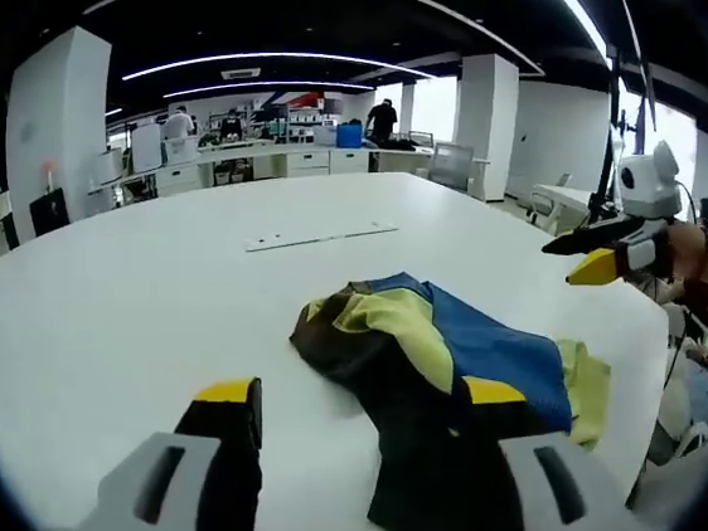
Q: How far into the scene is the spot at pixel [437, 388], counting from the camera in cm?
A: 18
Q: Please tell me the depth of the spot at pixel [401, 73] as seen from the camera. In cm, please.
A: 539
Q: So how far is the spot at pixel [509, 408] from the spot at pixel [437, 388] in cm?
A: 11
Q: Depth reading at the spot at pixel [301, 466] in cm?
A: 14
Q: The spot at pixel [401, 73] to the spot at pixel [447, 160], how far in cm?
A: 458
